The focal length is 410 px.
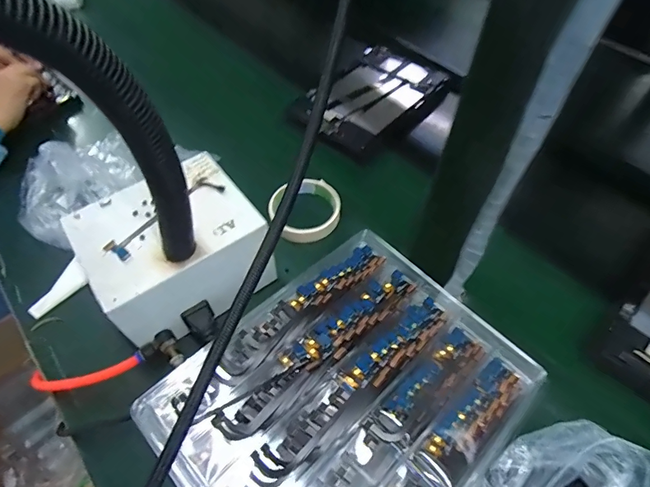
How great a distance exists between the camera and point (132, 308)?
348 mm

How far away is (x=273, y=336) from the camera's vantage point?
1.190 feet

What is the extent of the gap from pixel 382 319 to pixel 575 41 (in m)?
0.26

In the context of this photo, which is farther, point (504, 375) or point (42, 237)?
point (42, 237)

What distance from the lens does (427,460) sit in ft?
1.03

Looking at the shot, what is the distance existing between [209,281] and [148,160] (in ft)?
0.48

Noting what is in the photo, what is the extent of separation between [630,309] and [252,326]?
0.39 metres

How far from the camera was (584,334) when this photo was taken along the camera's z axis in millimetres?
452

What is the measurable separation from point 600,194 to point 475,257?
717 millimetres

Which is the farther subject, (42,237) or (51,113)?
(51,113)

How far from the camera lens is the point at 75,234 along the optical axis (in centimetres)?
38.0

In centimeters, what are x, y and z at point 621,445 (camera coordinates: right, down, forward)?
(23.5, 16.1, 32.3)

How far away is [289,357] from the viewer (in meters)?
0.35

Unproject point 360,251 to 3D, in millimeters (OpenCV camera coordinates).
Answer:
(36, 8, 421)

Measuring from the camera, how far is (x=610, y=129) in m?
0.83

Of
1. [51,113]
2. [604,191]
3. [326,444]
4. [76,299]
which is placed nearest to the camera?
[326,444]

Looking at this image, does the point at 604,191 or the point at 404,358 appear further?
the point at 604,191

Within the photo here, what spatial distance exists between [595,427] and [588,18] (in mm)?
309

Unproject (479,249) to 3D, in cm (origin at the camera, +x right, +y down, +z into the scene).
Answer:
(13.6, 0.5, 35.7)

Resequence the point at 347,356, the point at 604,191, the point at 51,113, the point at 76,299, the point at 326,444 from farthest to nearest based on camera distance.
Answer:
the point at 604,191 > the point at 51,113 > the point at 76,299 > the point at 347,356 > the point at 326,444

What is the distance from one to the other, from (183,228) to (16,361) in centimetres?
55.7

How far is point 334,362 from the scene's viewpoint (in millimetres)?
349

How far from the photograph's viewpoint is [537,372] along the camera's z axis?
1.143ft
